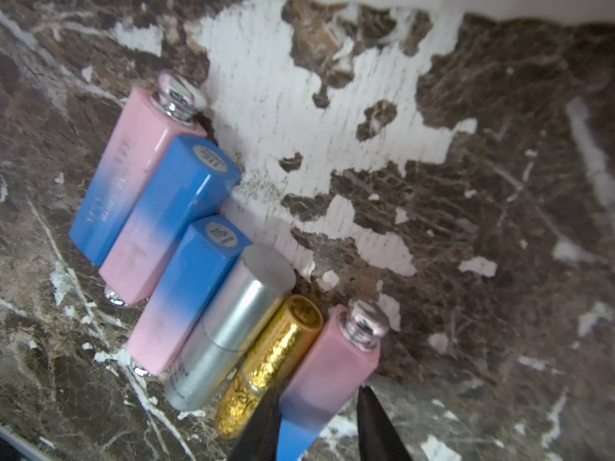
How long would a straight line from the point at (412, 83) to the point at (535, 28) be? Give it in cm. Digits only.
3.4

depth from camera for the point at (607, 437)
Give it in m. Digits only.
0.086

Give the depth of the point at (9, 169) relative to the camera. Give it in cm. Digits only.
14.5

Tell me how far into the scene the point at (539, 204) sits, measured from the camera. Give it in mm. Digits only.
78

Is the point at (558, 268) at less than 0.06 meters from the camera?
No.

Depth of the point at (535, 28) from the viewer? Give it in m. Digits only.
0.070

